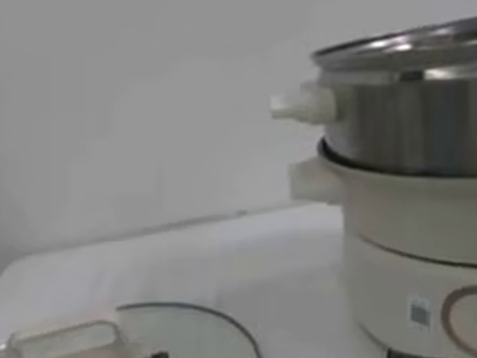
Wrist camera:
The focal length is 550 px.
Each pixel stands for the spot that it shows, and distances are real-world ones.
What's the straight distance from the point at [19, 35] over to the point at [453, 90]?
~59.8 centimetres
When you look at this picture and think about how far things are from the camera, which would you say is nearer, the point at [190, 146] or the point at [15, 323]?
The point at [15, 323]
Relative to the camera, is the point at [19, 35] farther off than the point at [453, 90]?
Yes
